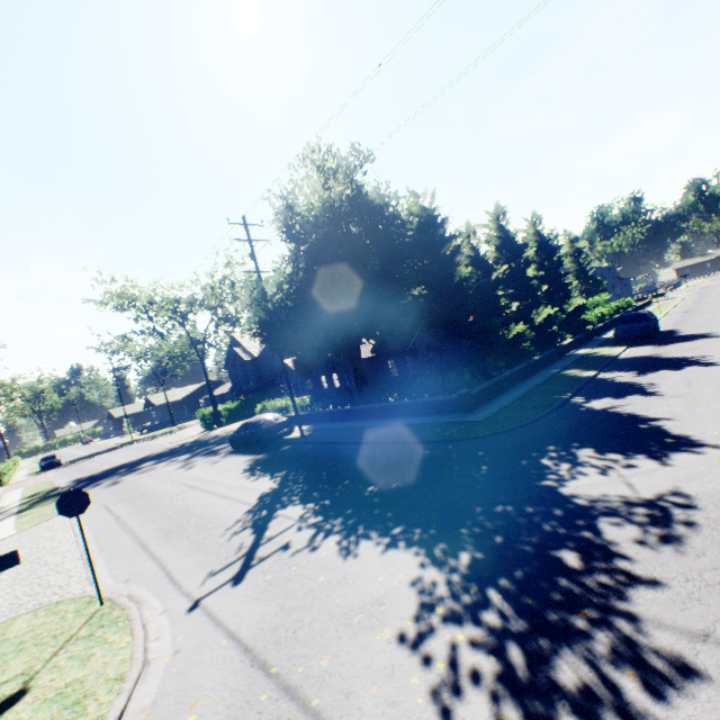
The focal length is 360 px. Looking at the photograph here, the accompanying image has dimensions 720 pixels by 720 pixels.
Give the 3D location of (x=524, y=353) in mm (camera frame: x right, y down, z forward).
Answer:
(9299, -349, 20312)

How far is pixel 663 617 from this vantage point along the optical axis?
380cm

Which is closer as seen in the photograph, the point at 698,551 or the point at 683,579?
the point at 683,579

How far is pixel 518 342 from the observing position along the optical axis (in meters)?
19.8

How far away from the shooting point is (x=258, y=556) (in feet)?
24.7

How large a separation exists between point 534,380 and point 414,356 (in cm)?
1220

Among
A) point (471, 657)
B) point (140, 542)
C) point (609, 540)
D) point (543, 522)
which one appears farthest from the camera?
point (140, 542)

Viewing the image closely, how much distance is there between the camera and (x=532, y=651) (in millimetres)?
3789

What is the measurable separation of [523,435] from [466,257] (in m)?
12.3

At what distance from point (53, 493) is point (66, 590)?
19.7 metres

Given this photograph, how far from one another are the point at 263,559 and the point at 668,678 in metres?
6.38

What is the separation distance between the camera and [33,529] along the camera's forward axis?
15.0 meters

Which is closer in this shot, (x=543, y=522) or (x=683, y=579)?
(x=683, y=579)

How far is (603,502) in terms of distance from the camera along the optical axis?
6.13m

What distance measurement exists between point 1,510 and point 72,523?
13115 millimetres

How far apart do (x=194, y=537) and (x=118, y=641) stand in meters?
3.80

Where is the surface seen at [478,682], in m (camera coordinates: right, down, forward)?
(1.19, 3.24, 3.62)

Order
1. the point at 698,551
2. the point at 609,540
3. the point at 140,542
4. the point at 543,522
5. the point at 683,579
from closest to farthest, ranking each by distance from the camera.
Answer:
the point at 683,579 < the point at 698,551 < the point at 609,540 < the point at 543,522 < the point at 140,542

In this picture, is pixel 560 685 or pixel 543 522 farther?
pixel 543 522

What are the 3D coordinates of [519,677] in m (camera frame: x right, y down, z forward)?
(1.57, 3.14, 3.56)

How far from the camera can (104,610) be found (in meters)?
6.82

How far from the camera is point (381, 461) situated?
11.7 meters

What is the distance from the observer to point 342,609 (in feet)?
17.1
